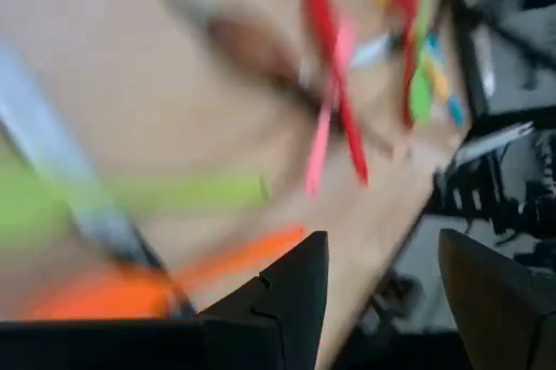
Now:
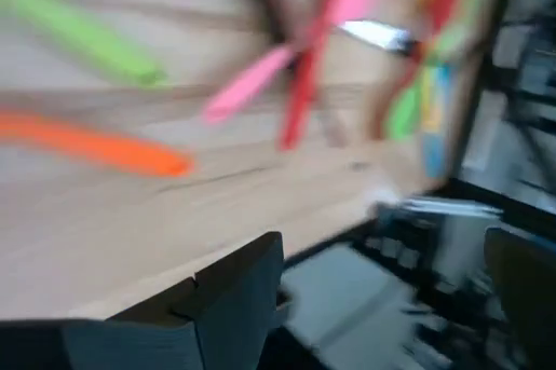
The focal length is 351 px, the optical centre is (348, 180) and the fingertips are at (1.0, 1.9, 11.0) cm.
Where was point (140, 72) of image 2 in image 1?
[257, 193]
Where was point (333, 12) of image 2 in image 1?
[338, 63]
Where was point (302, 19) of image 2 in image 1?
[323, 84]
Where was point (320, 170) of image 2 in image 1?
[385, 174]
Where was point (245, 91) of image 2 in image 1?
[318, 161]
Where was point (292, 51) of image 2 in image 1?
[329, 112]
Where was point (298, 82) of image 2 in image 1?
[345, 129]
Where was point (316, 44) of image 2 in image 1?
[344, 96]
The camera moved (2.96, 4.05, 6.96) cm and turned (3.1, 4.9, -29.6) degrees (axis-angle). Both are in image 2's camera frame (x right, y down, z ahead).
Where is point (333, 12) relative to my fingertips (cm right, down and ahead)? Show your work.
Same point in image 1: (338, 63)
Lens distortion: small
Without the rotation = (338, 63) rotated by (-3.1, -4.9, 29.6) degrees = (363, 86)
Parallax in y = 86 − 12 = 74 px
Pixels from centre = 86 − 180 = -94 px
Depth = (focal length × move down − pixels from centre × move ahead) ÷ parallax = (351 × 4.05 − (-94) × 6.96) ÷ 74 = (1421.55 − (-654.24)) ÷ 74 = 2075.79 ÷ 74 = 28.1 cm
Right of the camera = (x − centre x) × depth ÷ focal length = (333 − 348) × 28.1 ÷ 351 = -1.2 cm
Down from the camera = (y − centre y) × depth ÷ focal length = (12 − 180) × 28.1 ÷ 351 = -13.4 cm
Offset = (right, down, depth) − fingertips = (-1.2, -13.4, 28.1) − (1.0, 1.9, 11.0) = (-2.2, -15.3, 17.1) cm
Would the fingertips close on that exact spot? no
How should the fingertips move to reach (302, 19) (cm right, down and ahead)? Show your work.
Same point in image 1: (323, 84)
Lens distortion: small
Without the rotation = (323, 84) rotated by (-3.1, -4.9, 29.6) degrees = (340, 96)
Parallax in y = 96 − 19 = 77 px
Pixels from centre = 96 − 180 = -84 px
Depth = (focal length × move down − pixels from centre × move ahead) ÷ parallax = (351 × 4.05 − (-84) × 6.96) ÷ 77 = (1421.55 − (-584.64)) ÷ 77 = 2006.19 ÷ 77 = 26.1 cm
Right of the camera = (x − centre x) × depth ÷ focal length = (302 − 348) × 26.1 ÷ 351 = -3.4 cm
Down from the camera = (y − centre y) × depth ÷ focal length = (19 − 180) × 26.1 ÷ 351 = -12.0 cm
Offset = (right, down, depth) − fingertips = (-3.4, -12.0, 26.1) − (1.0, 1.9, 11.0) = (-4.4, -13.9, 15.1) cm
Would the fingertips close on that exact spot? no
